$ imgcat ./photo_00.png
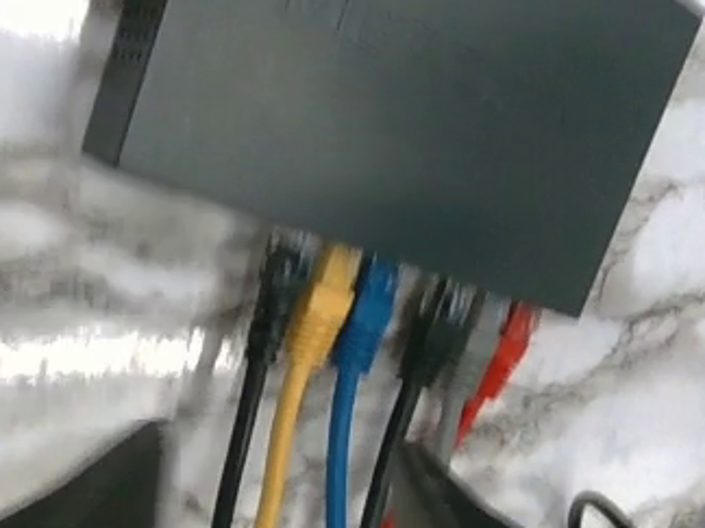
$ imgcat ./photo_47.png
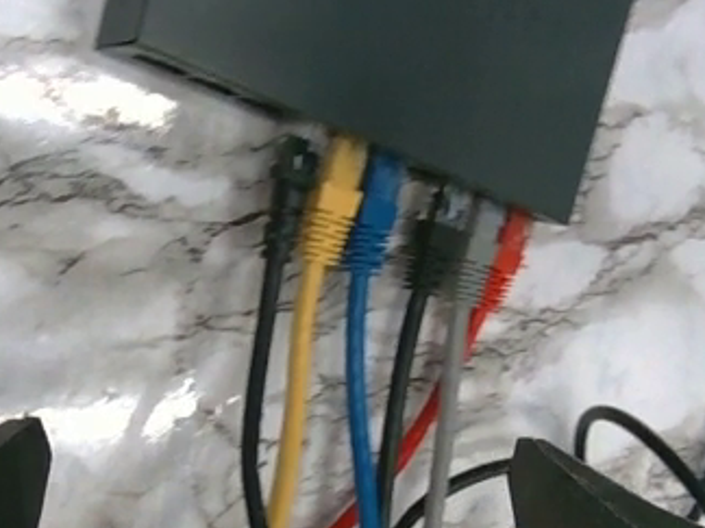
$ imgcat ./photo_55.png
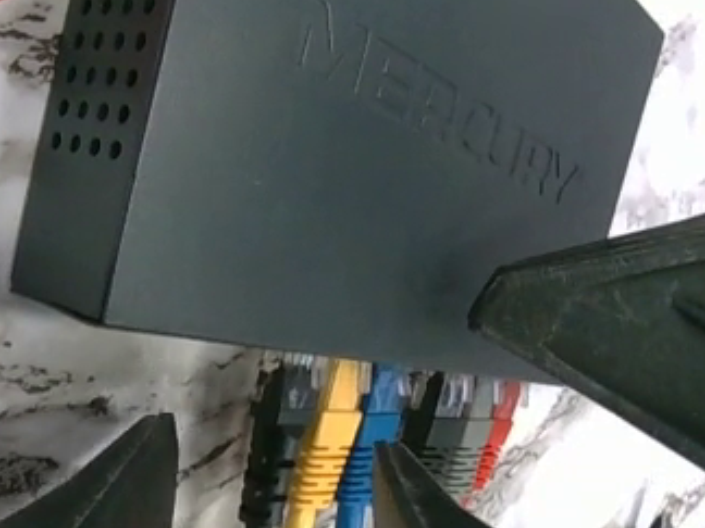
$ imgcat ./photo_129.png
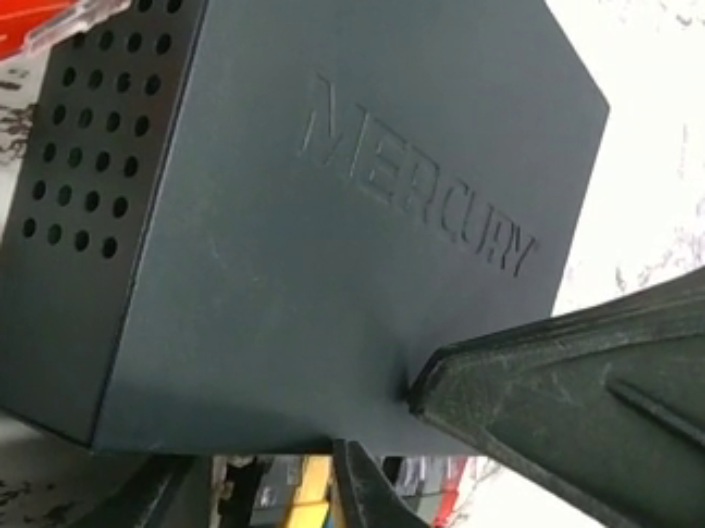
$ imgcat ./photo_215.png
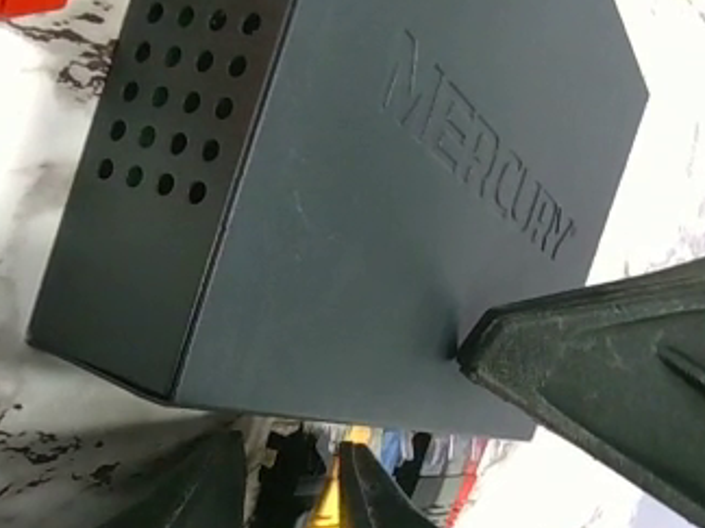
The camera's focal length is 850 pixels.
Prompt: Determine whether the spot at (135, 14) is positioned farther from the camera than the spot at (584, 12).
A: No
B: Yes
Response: A

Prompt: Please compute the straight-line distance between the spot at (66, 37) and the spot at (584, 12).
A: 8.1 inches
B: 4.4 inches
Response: B

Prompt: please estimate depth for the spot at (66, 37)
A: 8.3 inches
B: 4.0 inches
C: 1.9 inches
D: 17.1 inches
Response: B

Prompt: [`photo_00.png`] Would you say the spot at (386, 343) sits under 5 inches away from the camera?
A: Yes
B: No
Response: B

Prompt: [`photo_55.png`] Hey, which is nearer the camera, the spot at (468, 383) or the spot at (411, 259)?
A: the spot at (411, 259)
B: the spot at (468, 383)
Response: A

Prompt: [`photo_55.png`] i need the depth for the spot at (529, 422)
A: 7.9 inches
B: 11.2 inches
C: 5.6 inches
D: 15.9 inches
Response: B

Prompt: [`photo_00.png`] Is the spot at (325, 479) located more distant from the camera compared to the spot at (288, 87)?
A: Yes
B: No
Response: A

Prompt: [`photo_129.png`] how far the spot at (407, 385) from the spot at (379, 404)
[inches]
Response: 0.4 inches

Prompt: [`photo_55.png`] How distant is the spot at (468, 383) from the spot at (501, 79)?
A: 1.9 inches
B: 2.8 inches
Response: B

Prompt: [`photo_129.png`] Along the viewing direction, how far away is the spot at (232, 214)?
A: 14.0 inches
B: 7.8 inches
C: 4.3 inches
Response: C

